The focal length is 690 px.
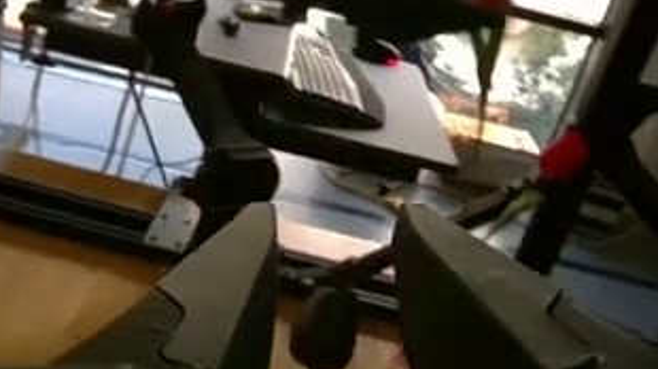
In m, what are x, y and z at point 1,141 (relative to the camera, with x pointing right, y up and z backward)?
(-1.252, 0.162, -2.517)

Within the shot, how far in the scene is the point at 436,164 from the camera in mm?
1180

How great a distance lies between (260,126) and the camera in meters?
1.131

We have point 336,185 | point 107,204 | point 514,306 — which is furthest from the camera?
point 336,185

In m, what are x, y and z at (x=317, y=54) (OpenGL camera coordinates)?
(-0.026, 0.272, -1.417)

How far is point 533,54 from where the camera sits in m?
3.629

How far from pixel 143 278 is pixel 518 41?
3181 mm

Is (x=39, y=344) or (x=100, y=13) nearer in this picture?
(x=39, y=344)

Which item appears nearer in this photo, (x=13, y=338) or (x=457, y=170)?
(x=13, y=338)

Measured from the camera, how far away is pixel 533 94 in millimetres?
3728

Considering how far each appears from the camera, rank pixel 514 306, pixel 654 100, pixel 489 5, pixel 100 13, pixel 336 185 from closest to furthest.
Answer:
1. pixel 514 306
2. pixel 489 5
3. pixel 654 100
4. pixel 100 13
5. pixel 336 185

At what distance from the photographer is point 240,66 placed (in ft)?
3.653

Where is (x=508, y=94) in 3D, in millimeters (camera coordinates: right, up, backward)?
(951, 487, -3727)

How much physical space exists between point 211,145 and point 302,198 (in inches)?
75.28

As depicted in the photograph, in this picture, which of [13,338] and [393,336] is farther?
[393,336]

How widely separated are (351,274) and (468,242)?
753 mm

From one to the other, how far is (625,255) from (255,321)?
3505 millimetres

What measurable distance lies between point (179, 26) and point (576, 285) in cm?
252.1

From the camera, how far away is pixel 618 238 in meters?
3.337

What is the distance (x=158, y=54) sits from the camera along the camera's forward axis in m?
0.886

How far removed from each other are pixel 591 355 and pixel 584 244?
3.403m

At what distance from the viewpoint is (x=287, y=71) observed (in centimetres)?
120.6

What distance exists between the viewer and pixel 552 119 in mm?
3795
